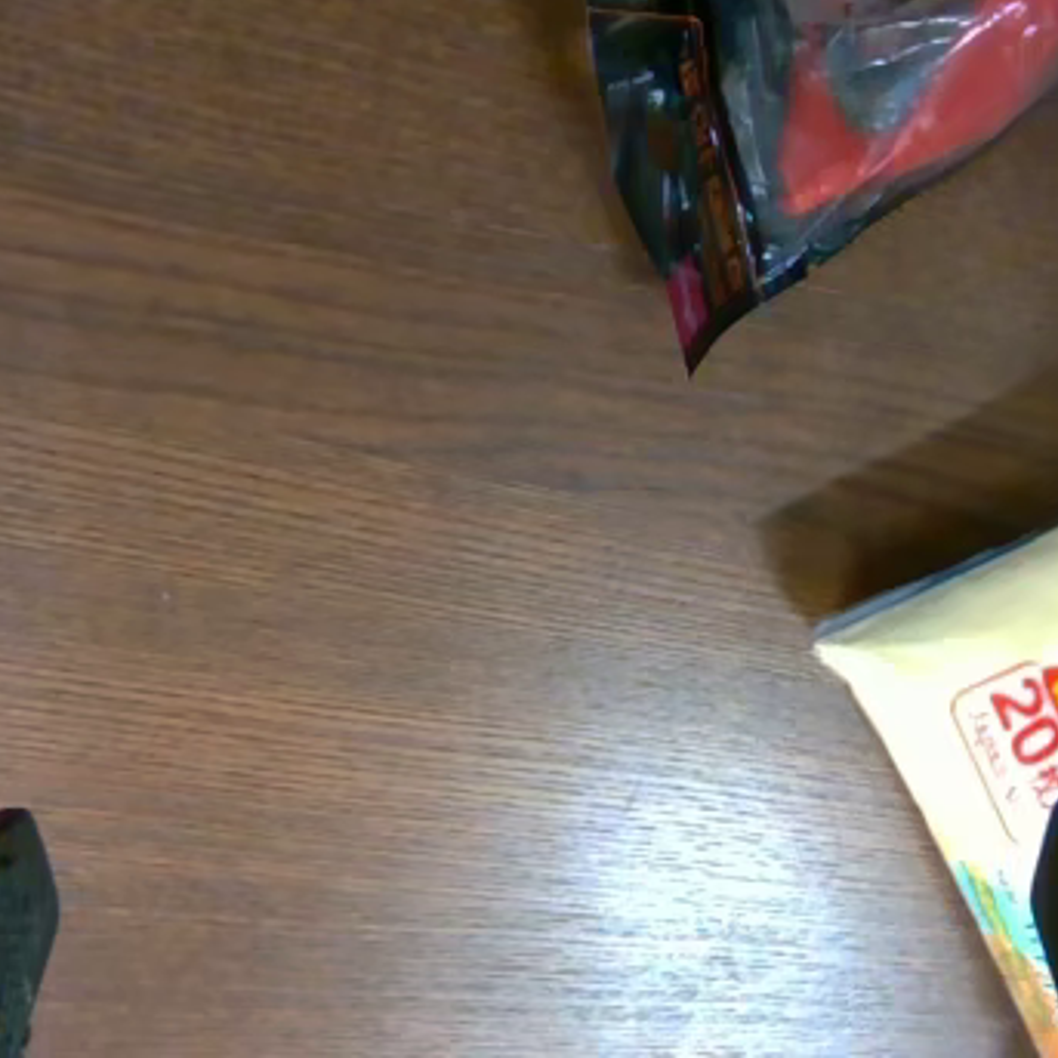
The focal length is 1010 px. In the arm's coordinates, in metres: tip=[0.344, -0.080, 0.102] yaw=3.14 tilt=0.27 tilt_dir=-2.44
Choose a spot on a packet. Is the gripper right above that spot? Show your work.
Packet: at (806, 90)
Spot straight below the gripper: (433, 521)
Offset right in the image: about 0.063 m
Offset up in the image: about 0.079 m
Image right, in the arm's axes = (cos(yaw), sin(yaw)) = (cos(3.14), sin(3.14)) = (-1.000, 0.002)
Image up, in the arm's axes = (-sin(yaw), cos(yaw)) = (-0.002, -1.000)
Move = offset right * image right + offset up * image up = 0.063 * (-1.000, 0.002) + 0.079 * (-0.002, -1.000) = (-0.063, -0.079) m
Goal = tip + move = (0.344, -0.080) + (-0.063, -0.079) = (0.281, -0.159) m
Length of the move = sqrt((-0.063)^2 + (-0.079)^2) = 0.101 m
Lined up (within 0.02 m)? 0.101 >= 0.02, so no
